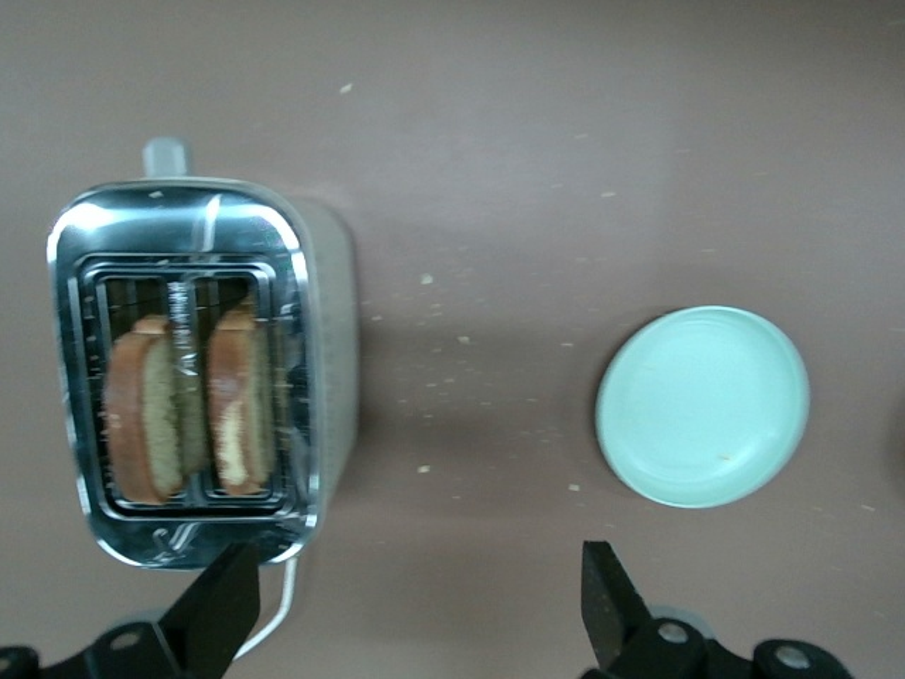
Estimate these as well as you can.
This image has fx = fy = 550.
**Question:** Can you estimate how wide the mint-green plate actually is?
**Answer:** About 0.205 m, judging by the image.

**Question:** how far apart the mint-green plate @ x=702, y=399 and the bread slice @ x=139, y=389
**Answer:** 0.475 m

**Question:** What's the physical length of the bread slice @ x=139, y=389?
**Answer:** Roughly 0.099 m at its longest.

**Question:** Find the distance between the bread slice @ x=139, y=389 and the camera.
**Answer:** Close to 0.290 m.

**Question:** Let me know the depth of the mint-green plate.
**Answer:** Looks like 0.531 m.

